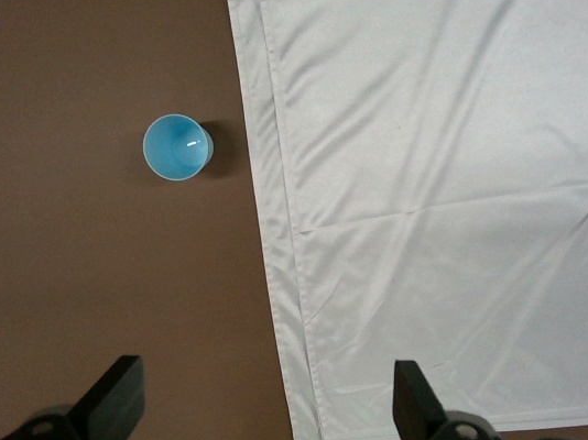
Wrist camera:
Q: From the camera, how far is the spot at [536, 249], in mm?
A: 591 mm
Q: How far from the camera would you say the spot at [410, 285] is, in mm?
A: 603 mm
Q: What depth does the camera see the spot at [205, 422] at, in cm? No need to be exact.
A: 65 cm
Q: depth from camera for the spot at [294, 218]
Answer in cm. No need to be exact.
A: 59 cm
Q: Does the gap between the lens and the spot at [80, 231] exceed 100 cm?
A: nope
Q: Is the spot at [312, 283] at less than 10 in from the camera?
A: nope
